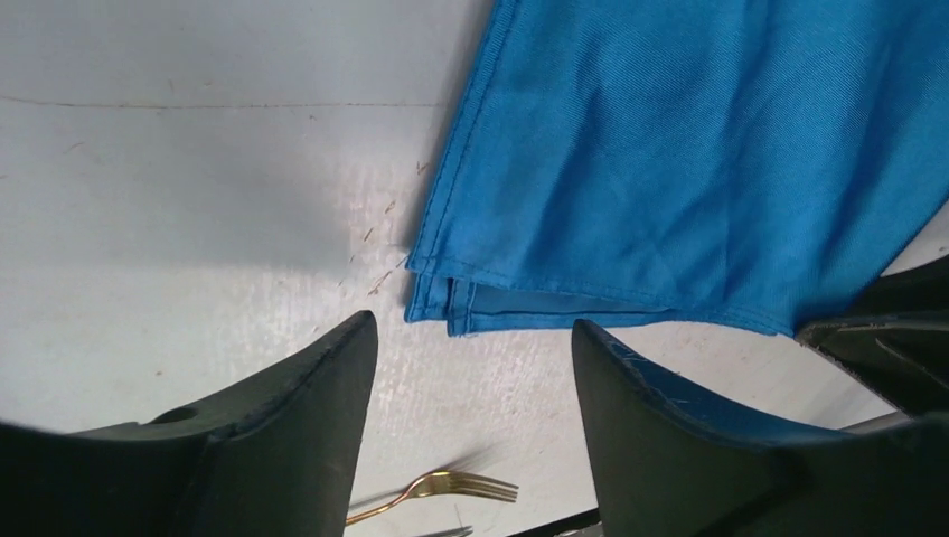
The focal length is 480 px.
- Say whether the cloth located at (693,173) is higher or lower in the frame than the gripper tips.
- Higher.
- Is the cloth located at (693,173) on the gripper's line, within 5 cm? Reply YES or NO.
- NO.
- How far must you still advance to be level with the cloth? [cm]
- 6 cm.
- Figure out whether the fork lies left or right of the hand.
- Left.
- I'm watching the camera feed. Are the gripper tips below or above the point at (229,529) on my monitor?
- Above.
